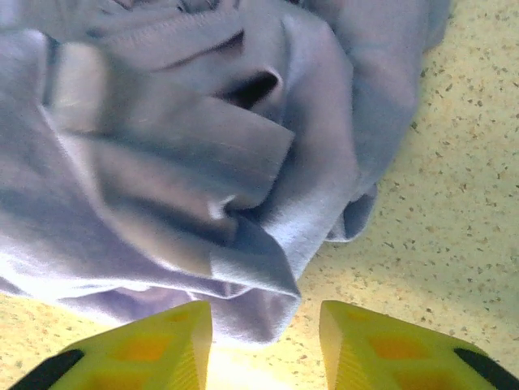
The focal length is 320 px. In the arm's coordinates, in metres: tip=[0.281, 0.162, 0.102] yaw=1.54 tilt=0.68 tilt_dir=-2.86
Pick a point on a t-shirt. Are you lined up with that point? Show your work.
T-shirt: pixel (259, 277)
Spot straight below the gripper: (283, 302)
Offset right in the picture ≈ -0.004 m
Offset up in the picture ≈ 0.011 m
Picture right, in the arm's axes = (cos(yaw), sin(yaw)) = (cos(1.54), sin(1.54)) = (0.031, 1.000)
Picture up, in the arm's axes = (-sin(yaw), cos(yaw)) = (-1.000, 0.031)
Move = offset right × picture right + offset up × picture up = -0.004 × (0.031, 1.000) + 0.011 × (-1.000, 0.031) = (-0.011, -0.004) m
New position = tip + move = (0.281, 0.162) + (-0.011, -0.004) = (0.270, 0.158) m
Length of the move = √((-0.011)² + (-0.004)²) = 0.012 m
Lined up (within 0.02 m)? 0.012 < 0.02, so yes
